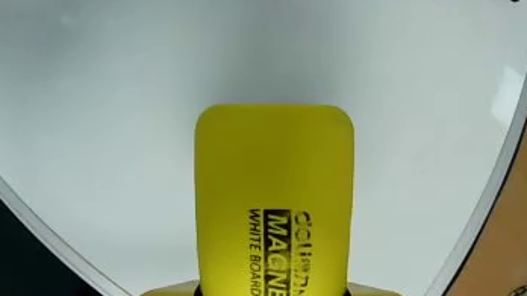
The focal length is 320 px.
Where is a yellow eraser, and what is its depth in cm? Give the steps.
Location: (276, 204)
Endpoints: (197, 251), (349, 251)
Size in the image = 349 - 197 = 152 px
Real size: about 4.7 cm
Distance from the camera = focal length * real size / size in the image = 320 * 4.7 / 152 = 9.9 cm
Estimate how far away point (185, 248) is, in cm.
22.7
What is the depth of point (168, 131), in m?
0.23
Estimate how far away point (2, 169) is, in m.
0.22
